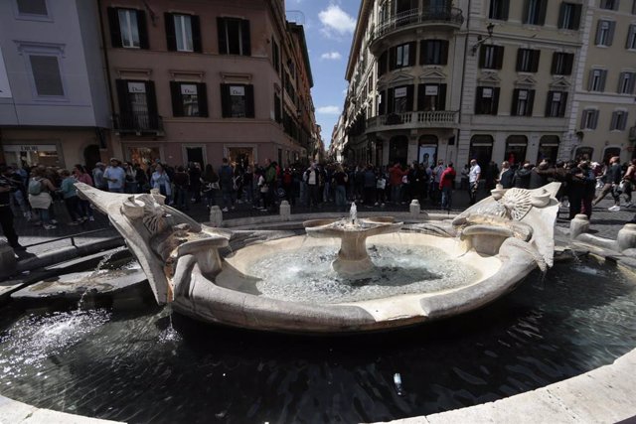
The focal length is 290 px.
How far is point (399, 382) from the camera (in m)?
2.69
